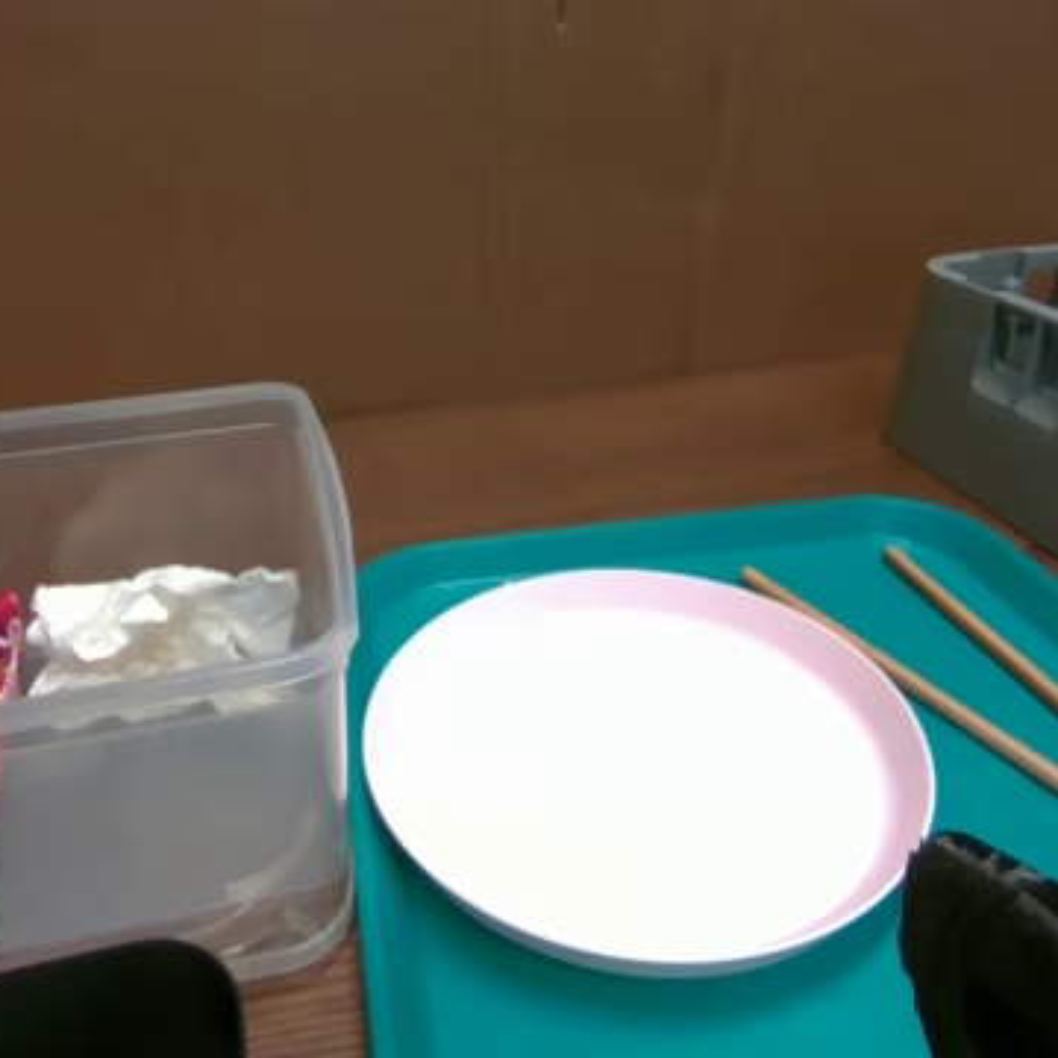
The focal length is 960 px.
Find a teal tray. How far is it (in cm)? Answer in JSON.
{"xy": [465, 997], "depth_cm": 26.5}
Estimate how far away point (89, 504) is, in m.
0.387
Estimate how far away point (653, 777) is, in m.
0.328
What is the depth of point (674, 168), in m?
0.589
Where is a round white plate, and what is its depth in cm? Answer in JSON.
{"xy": [648, 762], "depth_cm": 33.5}
